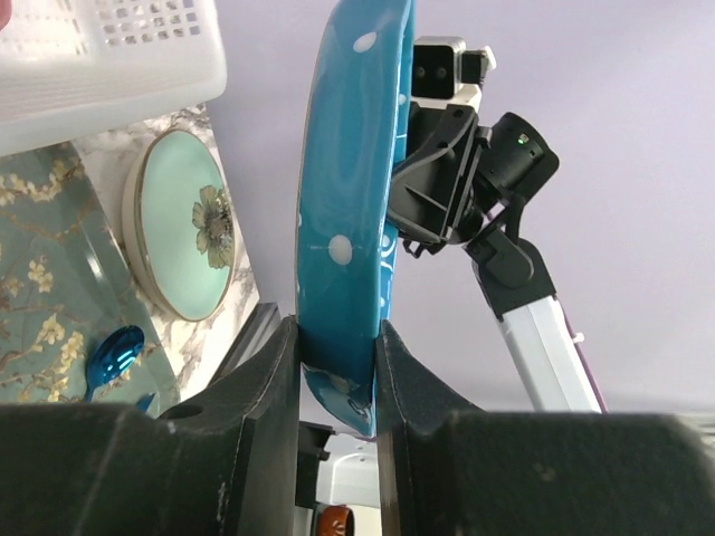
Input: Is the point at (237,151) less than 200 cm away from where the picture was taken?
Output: yes
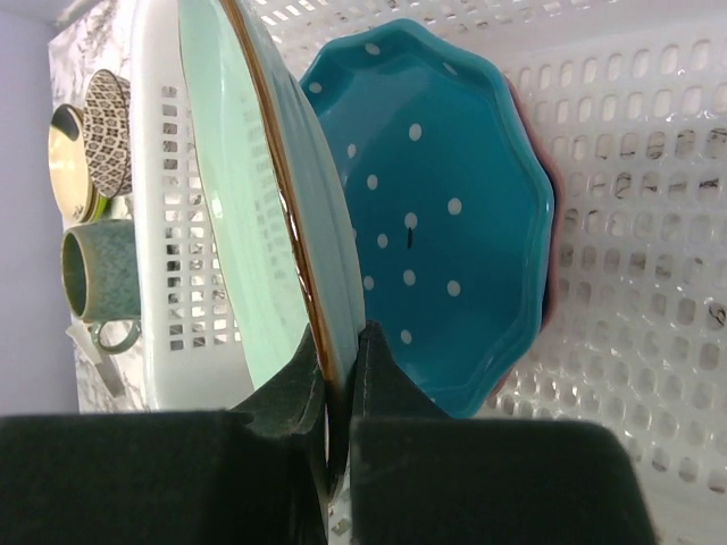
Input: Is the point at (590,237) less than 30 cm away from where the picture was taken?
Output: yes
